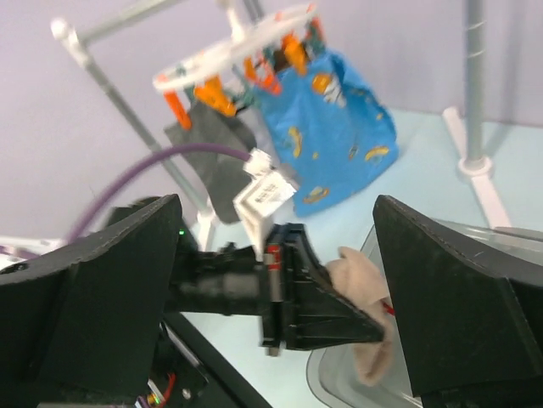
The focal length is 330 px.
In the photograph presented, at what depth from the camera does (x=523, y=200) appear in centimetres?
59.2

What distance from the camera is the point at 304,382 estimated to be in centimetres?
51.2

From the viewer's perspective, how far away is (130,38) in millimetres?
734

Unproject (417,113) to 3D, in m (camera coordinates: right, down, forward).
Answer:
(0.348, -0.146, 0.821)

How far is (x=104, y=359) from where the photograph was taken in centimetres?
9.0

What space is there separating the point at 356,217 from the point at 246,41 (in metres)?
0.414

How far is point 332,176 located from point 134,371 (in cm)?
57.4

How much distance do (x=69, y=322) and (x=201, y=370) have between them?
600 mm

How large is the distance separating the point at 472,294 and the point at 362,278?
0.226 m

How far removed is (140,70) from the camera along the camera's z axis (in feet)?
2.504

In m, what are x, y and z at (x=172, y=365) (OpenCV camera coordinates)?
(-0.193, 0.362, 0.601)

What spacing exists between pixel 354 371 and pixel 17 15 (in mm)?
801

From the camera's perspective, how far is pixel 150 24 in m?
0.758

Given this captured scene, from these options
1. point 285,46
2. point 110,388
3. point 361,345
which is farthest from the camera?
point 285,46

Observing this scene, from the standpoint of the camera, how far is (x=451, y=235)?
100 mm

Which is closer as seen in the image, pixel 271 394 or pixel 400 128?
pixel 271 394

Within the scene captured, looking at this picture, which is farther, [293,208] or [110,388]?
[293,208]

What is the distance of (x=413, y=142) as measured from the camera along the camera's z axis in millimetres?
803

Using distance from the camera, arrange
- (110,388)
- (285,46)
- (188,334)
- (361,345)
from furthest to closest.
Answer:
(188,334) → (285,46) → (361,345) → (110,388)

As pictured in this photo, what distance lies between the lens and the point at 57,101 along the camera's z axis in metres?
0.663

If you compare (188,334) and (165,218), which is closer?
(165,218)

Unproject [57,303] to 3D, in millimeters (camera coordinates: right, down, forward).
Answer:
(-49, 30, 73)

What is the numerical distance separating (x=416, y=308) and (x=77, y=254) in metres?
0.105
